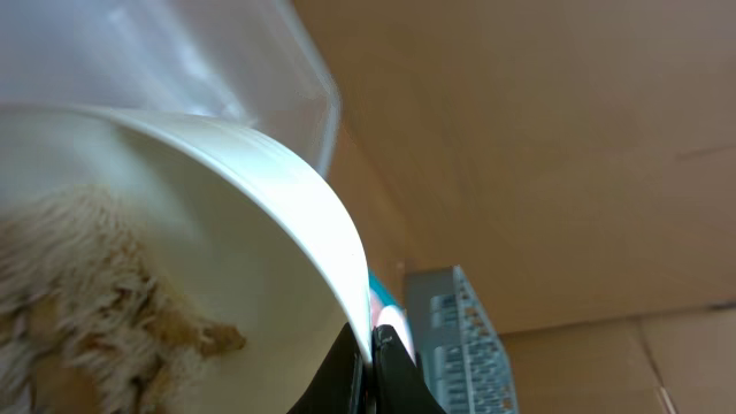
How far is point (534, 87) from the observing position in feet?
1.970

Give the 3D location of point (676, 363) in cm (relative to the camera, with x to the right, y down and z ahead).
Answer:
(81.8, 41.4, 98.5)

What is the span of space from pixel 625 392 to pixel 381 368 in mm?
1248

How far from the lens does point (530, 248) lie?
0.886 m

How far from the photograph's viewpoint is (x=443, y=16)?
1.770 feet

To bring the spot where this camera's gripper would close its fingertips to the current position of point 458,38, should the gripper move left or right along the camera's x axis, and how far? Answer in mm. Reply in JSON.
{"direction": "right", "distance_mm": 134}

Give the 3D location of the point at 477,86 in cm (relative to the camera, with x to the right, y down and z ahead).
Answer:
(17.7, -19.9, 60.9)

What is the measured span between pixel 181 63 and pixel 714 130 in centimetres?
80.2

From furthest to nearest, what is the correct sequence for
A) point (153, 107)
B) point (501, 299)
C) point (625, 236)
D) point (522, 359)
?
point (522, 359), point (501, 299), point (625, 236), point (153, 107)

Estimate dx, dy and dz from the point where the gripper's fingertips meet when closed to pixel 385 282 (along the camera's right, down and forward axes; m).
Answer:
(0.028, 0.091, 0.537)

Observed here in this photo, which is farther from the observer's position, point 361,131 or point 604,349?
point 604,349

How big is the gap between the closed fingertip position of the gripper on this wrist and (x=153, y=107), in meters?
0.282

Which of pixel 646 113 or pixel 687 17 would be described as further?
pixel 646 113

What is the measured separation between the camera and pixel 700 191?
0.715 meters

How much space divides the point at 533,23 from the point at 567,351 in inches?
38.14

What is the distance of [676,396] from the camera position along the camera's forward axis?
950 mm

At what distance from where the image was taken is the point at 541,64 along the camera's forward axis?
574 millimetres

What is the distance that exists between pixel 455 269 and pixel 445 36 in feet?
1.355

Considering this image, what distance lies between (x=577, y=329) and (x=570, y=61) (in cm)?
87.9

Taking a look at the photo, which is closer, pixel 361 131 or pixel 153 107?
pixel 153 107

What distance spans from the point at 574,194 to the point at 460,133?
0.284 meters

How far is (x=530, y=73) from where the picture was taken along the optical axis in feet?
1.916

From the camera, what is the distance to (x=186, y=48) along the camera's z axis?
34.0 cm

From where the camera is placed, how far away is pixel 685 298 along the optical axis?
0.977 m

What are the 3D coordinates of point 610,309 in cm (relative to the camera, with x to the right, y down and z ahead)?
(67.8, 28.6, 104.4)

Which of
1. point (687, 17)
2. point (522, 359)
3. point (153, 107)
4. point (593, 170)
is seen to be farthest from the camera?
point (522, 359)

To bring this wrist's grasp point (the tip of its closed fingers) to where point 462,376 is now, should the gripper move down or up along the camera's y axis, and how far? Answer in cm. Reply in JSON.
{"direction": "down", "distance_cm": 22.9}
